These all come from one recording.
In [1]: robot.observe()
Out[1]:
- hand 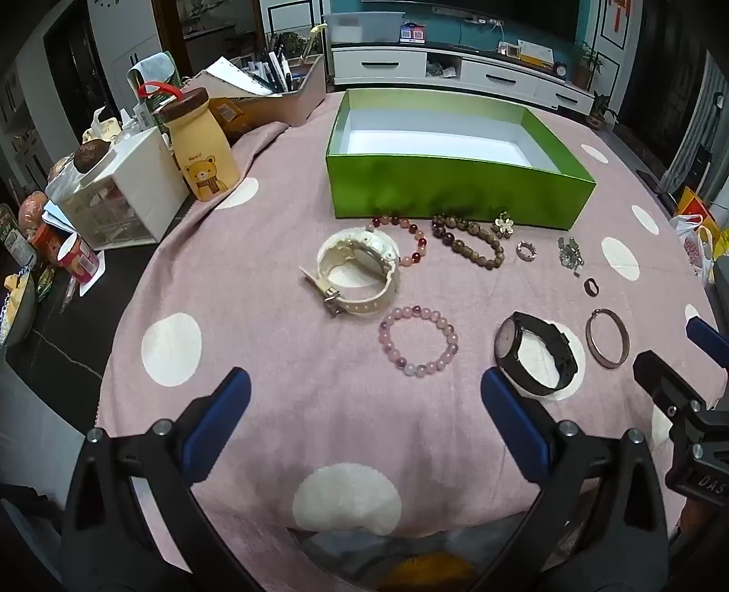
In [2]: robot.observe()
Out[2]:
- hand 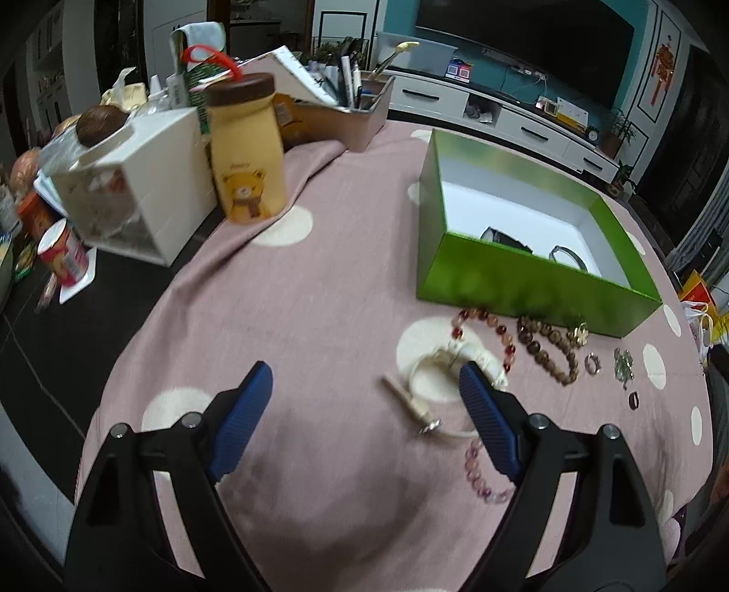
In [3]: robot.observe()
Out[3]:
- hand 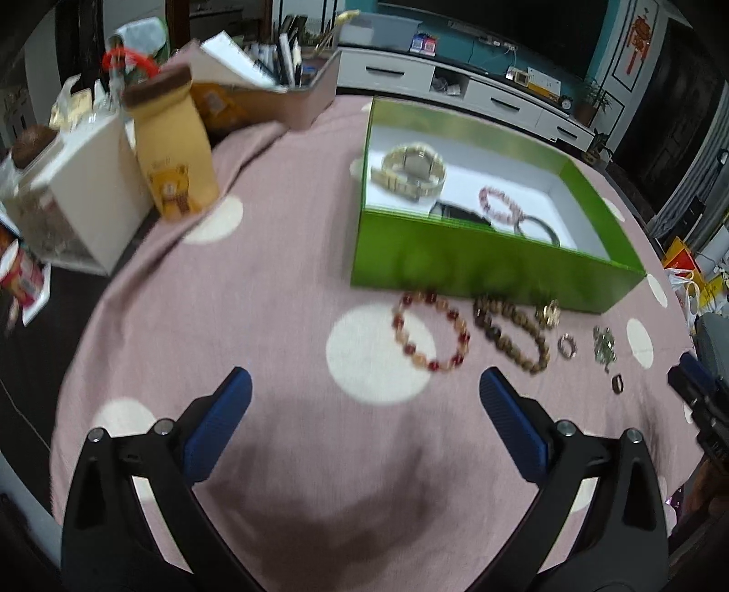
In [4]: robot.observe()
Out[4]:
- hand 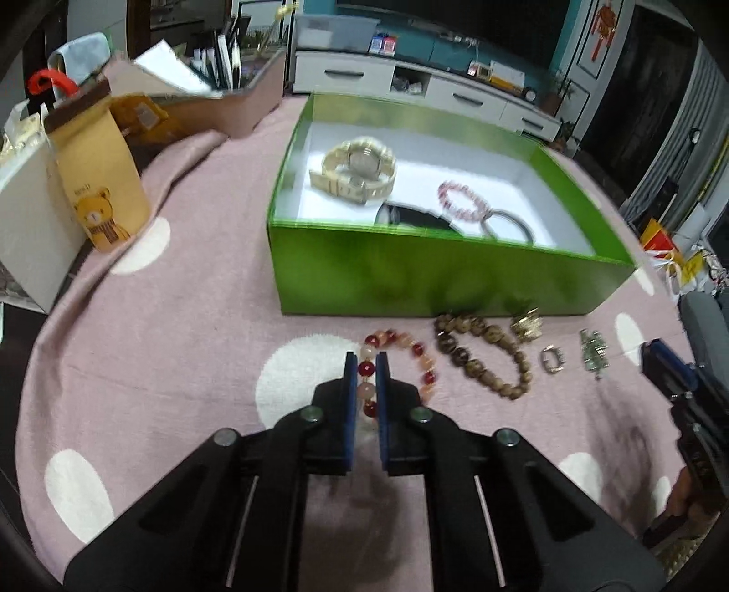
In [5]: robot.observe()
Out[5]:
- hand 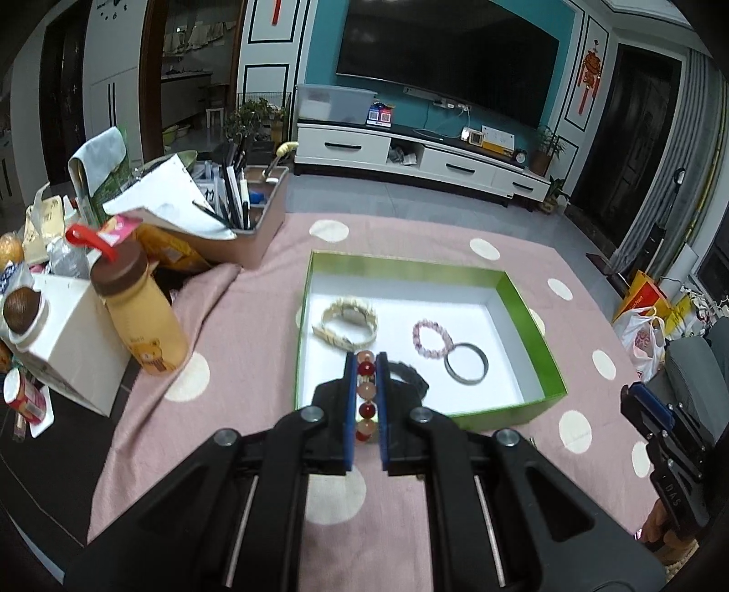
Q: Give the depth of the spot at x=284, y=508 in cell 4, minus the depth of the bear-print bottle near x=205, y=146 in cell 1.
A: -21.6 centimetres
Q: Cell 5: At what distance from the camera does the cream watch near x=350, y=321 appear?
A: about 35.6 centimetres
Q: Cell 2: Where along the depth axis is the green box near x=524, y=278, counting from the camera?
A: about 18.7 centimetres
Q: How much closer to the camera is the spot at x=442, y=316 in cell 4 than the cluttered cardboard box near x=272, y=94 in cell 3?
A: 9.9 centimetres
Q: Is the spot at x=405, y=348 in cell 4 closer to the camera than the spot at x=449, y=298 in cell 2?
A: yes
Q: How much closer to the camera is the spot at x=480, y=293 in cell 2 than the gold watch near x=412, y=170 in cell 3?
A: 7.8 centimetres
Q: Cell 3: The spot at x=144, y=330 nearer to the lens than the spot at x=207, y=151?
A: yes
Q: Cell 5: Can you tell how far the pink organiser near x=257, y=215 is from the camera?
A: about 39.3 centimetres
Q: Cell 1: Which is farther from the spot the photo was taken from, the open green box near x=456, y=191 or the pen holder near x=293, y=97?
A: the pen holder
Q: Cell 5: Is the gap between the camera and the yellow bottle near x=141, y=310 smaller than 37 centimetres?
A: yes
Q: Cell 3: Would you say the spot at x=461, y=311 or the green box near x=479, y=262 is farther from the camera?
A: the spot at x=461, y=311
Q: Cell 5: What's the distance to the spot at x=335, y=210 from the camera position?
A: about 148.1 centimetres
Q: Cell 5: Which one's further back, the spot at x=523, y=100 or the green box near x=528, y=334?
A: the spot at x=523, y=100
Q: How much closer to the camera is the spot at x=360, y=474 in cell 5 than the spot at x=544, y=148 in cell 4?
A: 4.1 centimetres
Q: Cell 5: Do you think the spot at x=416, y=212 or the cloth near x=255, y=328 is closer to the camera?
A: the cloth near x=255, y=328
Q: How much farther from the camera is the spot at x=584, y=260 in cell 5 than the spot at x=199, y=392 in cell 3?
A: 159.6 centimetres
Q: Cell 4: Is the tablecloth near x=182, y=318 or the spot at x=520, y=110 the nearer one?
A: the tablecloth near x=182, y=318
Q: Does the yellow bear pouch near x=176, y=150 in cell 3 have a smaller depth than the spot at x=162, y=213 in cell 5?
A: yes
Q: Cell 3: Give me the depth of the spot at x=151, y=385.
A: about 14.0 centimetres
